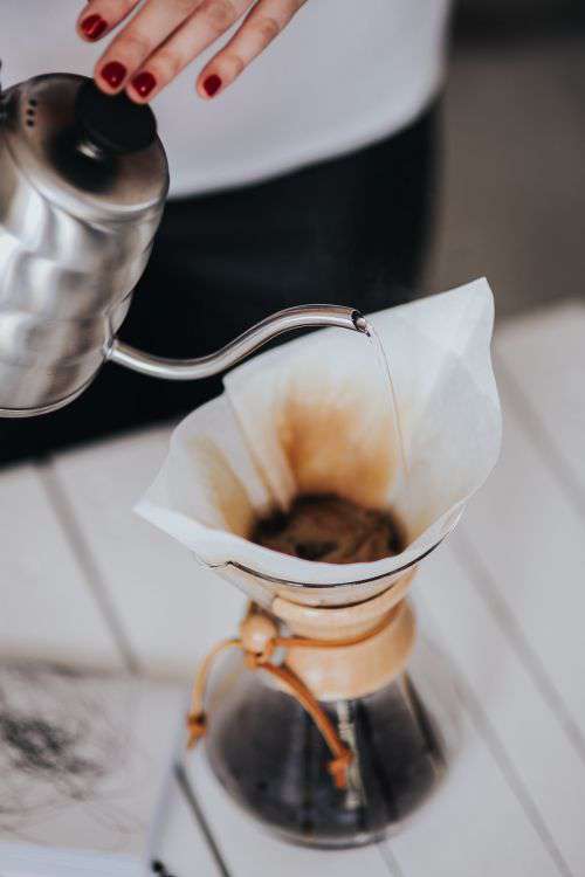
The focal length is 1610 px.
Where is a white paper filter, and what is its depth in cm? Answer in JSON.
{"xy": [341, 437], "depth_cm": 74.8}
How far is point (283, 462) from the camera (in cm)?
74.4
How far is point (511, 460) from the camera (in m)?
0.881
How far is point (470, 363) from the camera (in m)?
0.696
